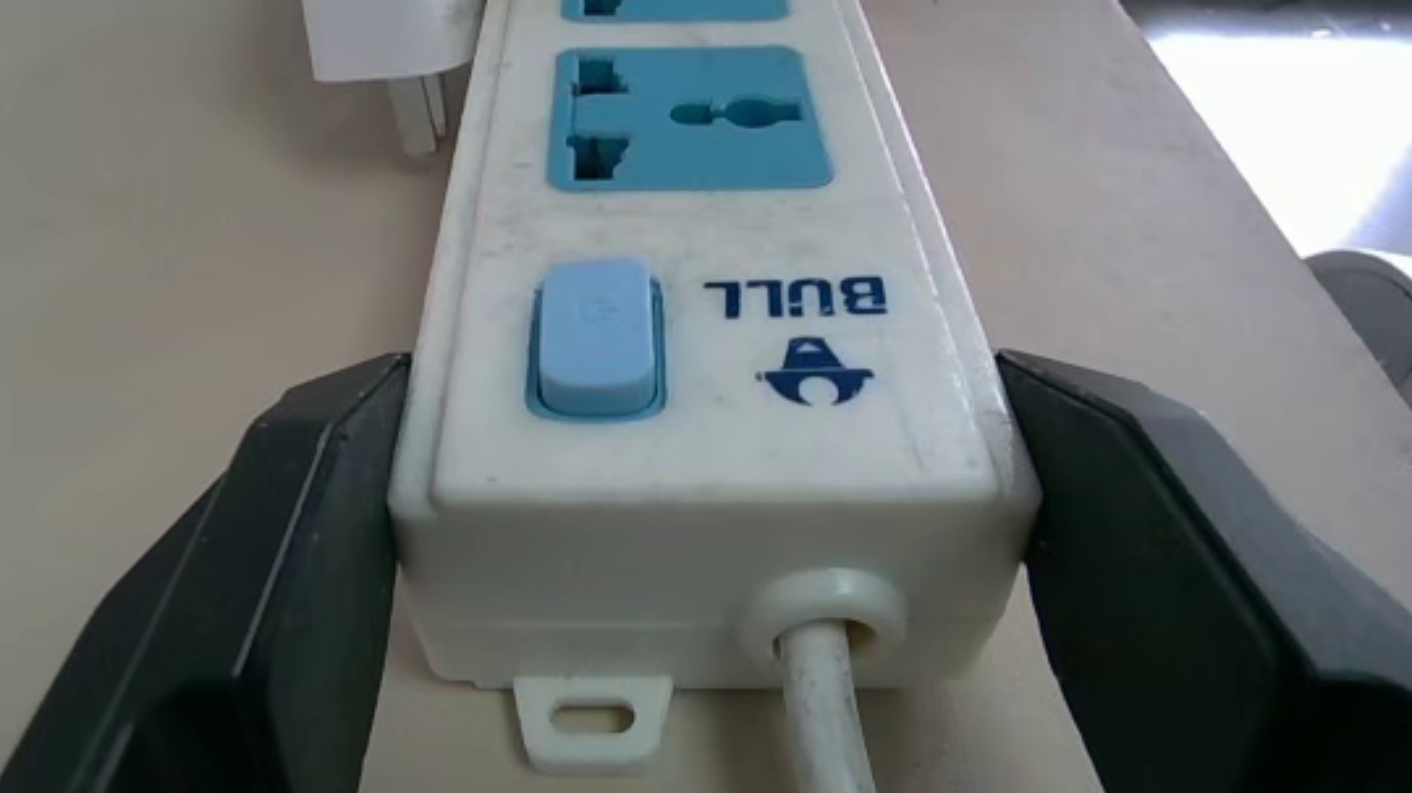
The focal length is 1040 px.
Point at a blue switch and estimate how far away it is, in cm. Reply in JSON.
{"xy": [601, 315], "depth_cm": 10.0}
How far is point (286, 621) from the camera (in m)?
0.065
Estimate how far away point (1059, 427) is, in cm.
8.7
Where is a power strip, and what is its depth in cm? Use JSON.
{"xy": [711, 422], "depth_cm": 9.4}
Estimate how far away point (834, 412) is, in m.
0.094
